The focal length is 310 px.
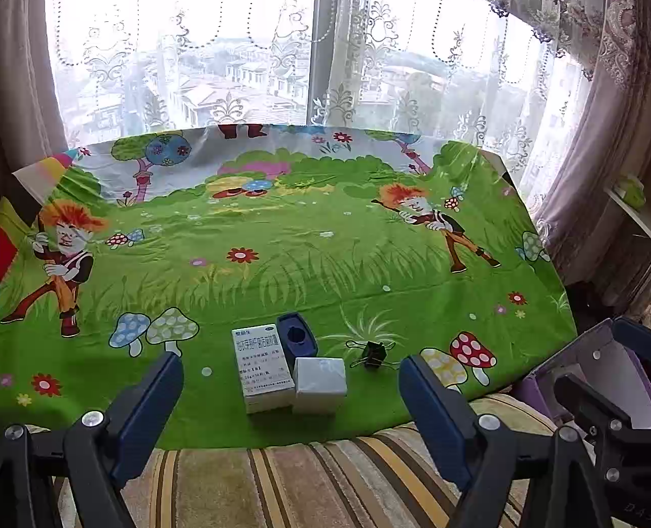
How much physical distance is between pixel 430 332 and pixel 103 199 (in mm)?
568

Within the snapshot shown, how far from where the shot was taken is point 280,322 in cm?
29.8

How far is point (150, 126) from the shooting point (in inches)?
22.32

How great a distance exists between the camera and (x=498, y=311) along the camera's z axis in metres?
0.378

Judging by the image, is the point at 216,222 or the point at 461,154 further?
the point at 461,154

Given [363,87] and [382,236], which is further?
[363,87]

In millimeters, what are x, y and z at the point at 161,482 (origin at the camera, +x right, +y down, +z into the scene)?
(-100, 141, 144)

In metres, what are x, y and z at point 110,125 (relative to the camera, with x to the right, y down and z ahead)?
(-0.475, -0.322, 0.534)

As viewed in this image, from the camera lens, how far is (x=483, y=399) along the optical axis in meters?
0.279

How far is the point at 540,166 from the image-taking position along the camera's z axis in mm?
928

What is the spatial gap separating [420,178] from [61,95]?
0.832 m

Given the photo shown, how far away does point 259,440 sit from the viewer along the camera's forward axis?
8.94 inches

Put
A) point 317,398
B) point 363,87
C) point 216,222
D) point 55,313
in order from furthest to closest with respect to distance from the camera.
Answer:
point 363,87, point 216,222, point 55,313, point 317,398

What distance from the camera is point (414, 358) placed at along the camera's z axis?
10.9 centimetres

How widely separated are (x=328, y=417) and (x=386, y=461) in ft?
0.267

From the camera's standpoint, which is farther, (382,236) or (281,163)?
(281,163)

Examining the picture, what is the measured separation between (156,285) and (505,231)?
55.8 centimetres

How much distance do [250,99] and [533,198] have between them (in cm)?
111.6

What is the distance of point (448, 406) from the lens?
0.082m

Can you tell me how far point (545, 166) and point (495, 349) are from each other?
0.991m

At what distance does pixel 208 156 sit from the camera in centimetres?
59.5

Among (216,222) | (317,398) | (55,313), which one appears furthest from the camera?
(216,222)

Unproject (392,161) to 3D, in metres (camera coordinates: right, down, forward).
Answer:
(0.156, -0.233, 0.677)
